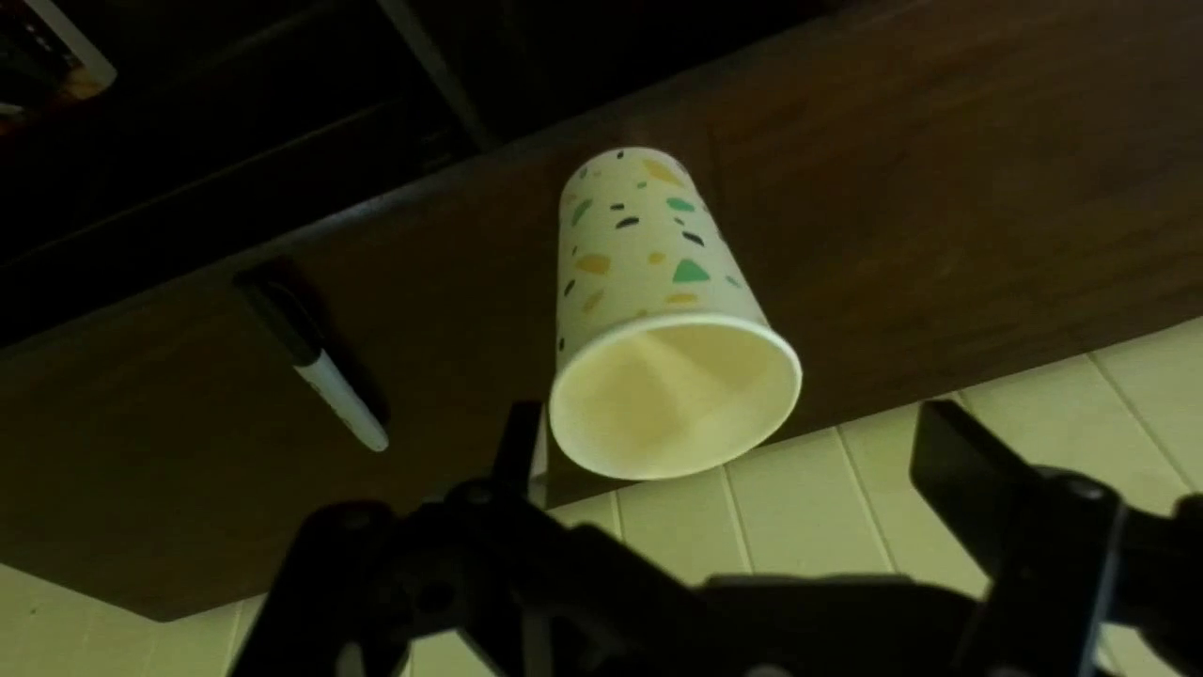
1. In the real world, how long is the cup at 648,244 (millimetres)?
120 mm.
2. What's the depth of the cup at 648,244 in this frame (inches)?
8.9 in.
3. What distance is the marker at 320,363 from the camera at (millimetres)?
328 mm.
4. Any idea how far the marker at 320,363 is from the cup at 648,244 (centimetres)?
18.5 cm.
